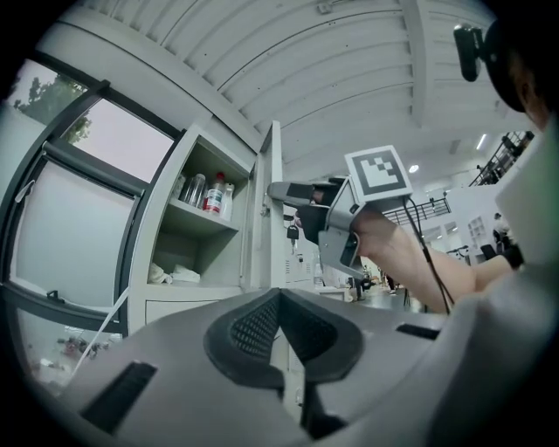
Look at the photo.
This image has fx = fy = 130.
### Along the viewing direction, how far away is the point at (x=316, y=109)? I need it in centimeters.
about 108.1 centimeters

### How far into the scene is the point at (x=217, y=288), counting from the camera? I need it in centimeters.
about 29.4 centimeters

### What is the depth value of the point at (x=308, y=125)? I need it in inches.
about 49.4 inches

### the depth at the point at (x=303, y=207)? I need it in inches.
about 7.6 inches

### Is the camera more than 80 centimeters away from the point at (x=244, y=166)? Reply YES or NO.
NO

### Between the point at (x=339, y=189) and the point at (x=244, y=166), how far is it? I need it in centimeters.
about 44.1 centimeters

